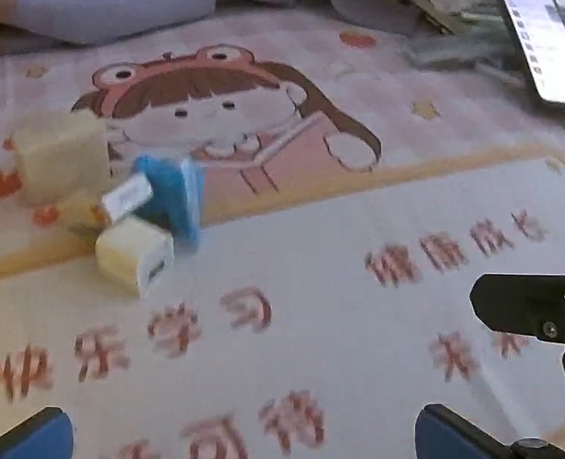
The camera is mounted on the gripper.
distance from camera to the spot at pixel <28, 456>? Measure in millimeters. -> About 103 millimeters
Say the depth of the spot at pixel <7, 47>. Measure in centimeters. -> About 45.0 centimeters
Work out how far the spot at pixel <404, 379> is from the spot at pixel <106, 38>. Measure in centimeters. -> About 39.6 centimeters
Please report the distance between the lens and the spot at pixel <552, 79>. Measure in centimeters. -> About 45.2 centimeters
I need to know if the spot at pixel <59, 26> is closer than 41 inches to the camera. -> Yes
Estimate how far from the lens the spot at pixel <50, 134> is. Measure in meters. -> About 0.296 meters
